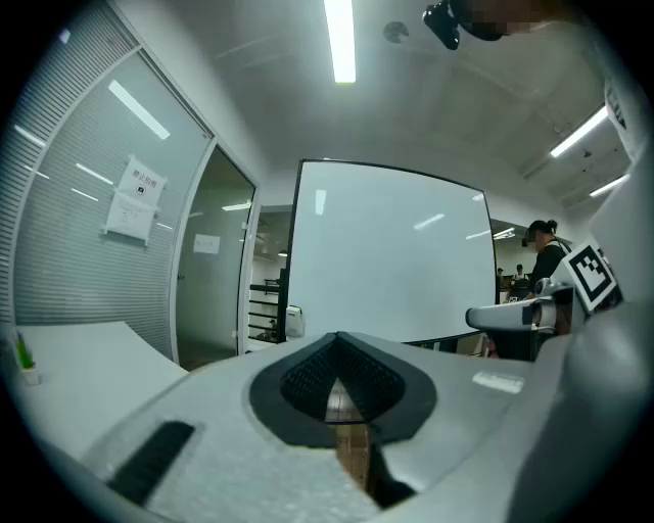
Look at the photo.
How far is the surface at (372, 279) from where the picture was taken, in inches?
~25.1 inches

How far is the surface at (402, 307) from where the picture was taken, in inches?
~24.4 inches

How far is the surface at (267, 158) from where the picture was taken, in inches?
~80.6 inches

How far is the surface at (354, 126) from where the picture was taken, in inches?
~71.3 inches

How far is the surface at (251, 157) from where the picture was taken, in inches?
~68.2 inches

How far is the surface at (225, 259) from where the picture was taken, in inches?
~62.6 inches

